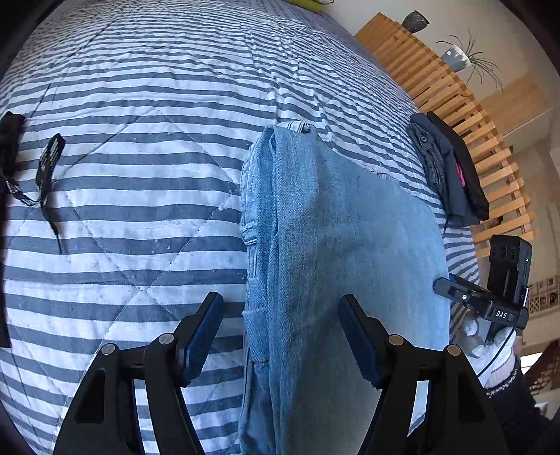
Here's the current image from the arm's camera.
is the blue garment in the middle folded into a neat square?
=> no, it isn't
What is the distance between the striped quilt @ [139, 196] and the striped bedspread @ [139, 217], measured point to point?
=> 1.6 cm
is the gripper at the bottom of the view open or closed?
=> it's open, with its fingers spread apart.
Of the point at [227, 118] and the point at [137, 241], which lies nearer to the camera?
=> The point at [137, 241]
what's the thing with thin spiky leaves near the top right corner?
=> a potted plant
